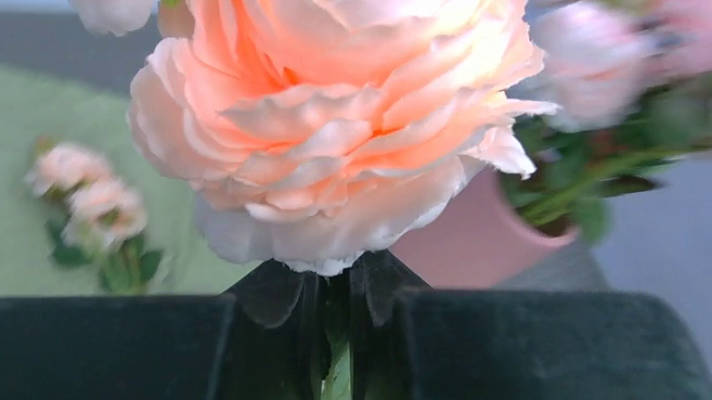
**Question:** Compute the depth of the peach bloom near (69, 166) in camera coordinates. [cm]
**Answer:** 43.0 cm

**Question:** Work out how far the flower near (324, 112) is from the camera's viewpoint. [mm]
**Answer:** 71 mm

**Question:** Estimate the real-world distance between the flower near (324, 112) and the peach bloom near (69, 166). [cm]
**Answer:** 43.6 cm

